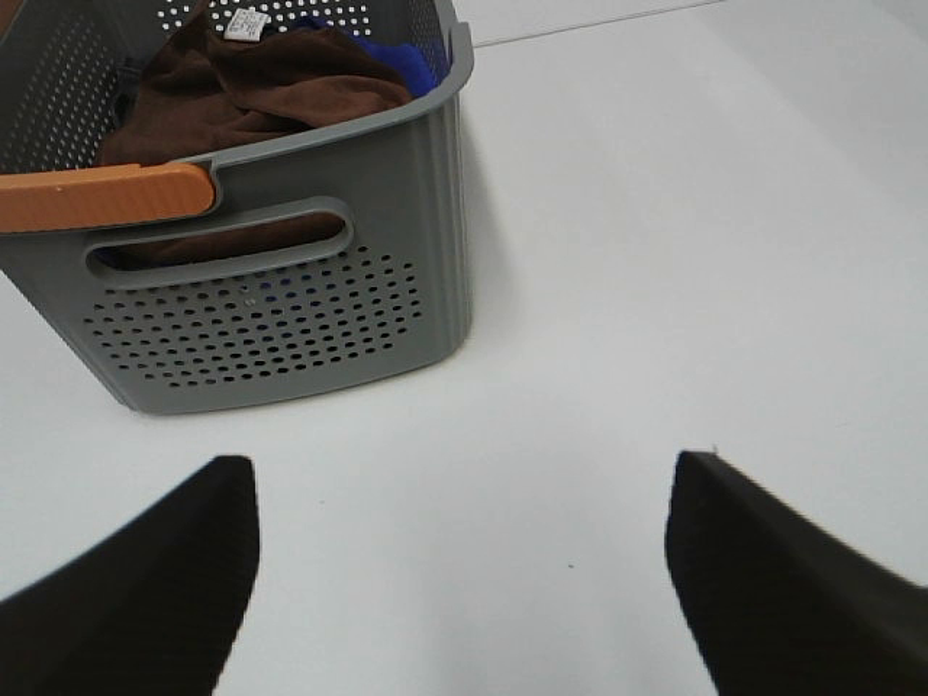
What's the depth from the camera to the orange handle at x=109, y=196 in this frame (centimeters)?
28.9 cm

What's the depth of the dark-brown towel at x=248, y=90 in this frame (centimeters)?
49.8 cm

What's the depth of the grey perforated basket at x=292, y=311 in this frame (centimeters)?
37.3 cm

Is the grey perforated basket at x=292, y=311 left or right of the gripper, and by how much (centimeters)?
8.5 cm left

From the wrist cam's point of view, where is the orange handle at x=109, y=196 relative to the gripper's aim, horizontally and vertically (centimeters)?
13.8 cm left, 1.5 cm up

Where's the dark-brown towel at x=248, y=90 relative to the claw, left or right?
left

